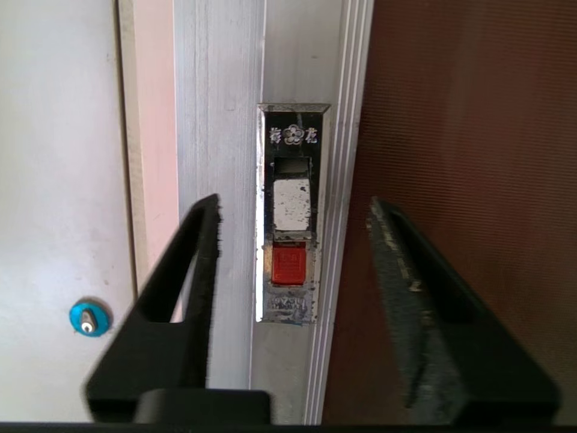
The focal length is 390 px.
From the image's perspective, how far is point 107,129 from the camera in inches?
15.73

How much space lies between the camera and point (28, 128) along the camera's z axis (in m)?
0.404

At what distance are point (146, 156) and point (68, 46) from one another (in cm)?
13.2

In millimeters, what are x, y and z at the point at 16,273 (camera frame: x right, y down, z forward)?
(-340, 71, 458)

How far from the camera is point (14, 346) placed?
1.606 ft

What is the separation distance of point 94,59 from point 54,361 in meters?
0.389

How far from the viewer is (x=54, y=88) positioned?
388mm

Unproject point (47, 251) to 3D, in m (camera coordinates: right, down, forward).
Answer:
(-0.292, 0.043, 0.448)

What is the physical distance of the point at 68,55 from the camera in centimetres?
37.6

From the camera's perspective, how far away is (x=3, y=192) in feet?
1.405

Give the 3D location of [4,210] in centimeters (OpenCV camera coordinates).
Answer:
(-33.7, -0.8, 43.5)

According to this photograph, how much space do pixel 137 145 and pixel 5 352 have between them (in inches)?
13.91

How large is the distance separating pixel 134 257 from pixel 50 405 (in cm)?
27.3

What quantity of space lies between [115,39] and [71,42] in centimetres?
4.7

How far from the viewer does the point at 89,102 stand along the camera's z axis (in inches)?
15.41

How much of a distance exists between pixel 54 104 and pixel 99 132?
55 millimetres

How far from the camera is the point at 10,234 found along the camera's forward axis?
0.443m

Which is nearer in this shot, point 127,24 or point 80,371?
point 127,24

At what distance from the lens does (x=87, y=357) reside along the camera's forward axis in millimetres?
488
